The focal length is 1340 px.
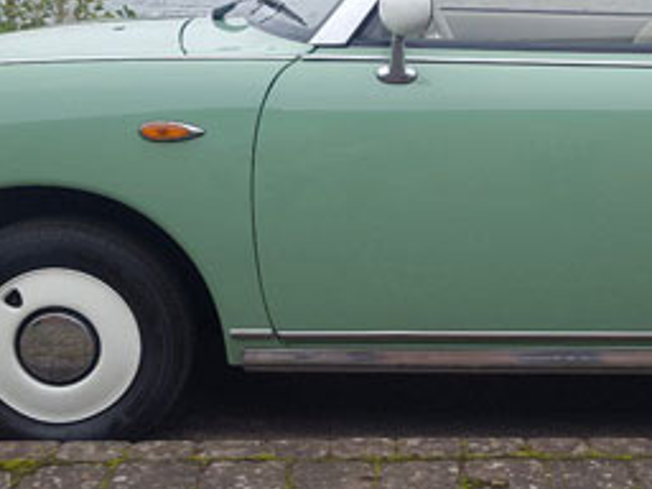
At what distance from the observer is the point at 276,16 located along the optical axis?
159 inches

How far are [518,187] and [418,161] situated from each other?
27 cm

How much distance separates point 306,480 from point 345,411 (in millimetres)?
937

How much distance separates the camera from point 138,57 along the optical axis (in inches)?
146

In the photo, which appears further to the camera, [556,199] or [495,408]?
[495,408]

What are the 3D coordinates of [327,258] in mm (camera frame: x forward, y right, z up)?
(3549, 6, -36)

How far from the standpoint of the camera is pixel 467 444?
3.34 meters

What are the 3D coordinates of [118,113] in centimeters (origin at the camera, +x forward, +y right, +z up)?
(356, -53, 34)

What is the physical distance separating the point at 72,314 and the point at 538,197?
1.26 m

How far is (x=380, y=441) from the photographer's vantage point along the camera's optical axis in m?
3.40

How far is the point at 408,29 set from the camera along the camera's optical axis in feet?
11.0

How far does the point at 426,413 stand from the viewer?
4076 mm

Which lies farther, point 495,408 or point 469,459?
point 495,408

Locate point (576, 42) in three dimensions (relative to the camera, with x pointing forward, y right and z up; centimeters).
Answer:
(365, 69, 56)

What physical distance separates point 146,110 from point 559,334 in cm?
123

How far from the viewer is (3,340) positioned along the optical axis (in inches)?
145

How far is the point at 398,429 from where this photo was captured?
3.95 m

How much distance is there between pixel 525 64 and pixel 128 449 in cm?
141

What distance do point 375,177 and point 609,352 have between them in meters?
0.80

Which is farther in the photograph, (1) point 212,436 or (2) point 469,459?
(1) point 212,436

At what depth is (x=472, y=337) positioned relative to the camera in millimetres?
3610
